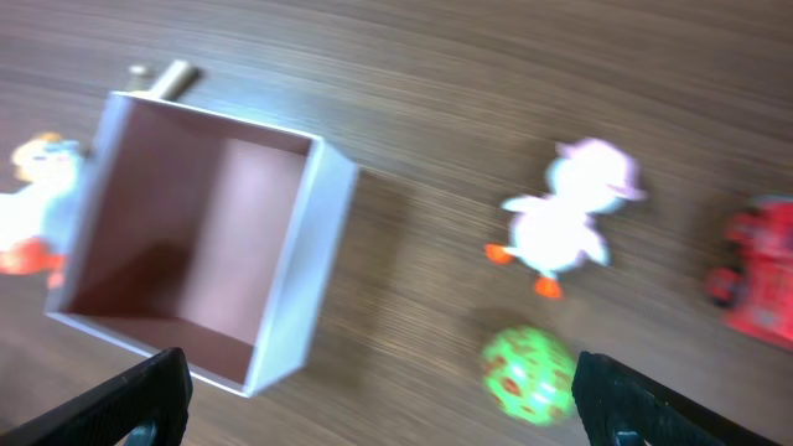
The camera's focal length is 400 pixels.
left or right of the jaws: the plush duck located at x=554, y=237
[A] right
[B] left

[A] right

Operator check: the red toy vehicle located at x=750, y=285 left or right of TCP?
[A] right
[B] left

[A] right

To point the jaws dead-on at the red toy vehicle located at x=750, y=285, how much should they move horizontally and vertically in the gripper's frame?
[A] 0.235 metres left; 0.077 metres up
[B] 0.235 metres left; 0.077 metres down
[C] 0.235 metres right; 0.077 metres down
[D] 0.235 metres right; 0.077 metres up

[C] 0.235 metres right; 0.077 metres down

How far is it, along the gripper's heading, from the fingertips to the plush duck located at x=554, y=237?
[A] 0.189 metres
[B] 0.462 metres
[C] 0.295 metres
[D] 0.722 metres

[A] 0.189 metres

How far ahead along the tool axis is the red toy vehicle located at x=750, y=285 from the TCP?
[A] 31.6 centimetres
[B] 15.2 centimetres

[B] 15.2 centimetres

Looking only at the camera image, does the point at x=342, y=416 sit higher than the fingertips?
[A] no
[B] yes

[A] no

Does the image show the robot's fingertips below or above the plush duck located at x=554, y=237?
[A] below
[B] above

[A] below

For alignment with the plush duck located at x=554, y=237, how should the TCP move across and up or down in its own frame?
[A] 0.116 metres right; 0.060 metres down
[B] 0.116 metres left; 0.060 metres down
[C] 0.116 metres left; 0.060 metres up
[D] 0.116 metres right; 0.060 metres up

[A] 0.116 metres right; 0.060 metres down

